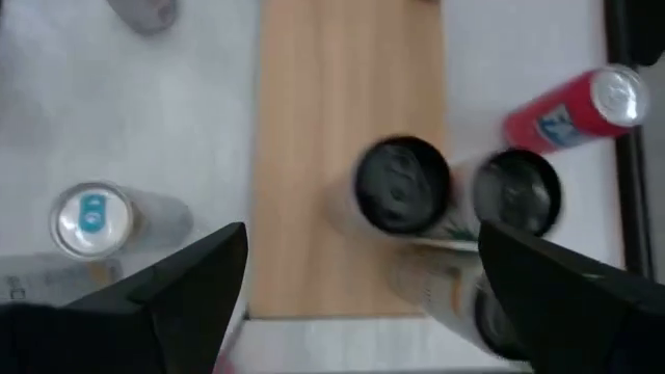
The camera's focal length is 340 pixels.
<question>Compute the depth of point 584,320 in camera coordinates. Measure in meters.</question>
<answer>Approximately 0.070 m.</answer>
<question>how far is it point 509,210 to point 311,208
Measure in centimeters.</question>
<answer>Approximately 18.4 cm.</answer>
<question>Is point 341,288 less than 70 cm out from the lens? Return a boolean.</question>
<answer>True</answer>
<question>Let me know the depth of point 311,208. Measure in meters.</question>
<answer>Approximately 0.325 m.</answer>
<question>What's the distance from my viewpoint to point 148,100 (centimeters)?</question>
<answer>Approximately 36.2 cm.</answer>
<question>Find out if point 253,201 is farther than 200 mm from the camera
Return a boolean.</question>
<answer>True</answer>
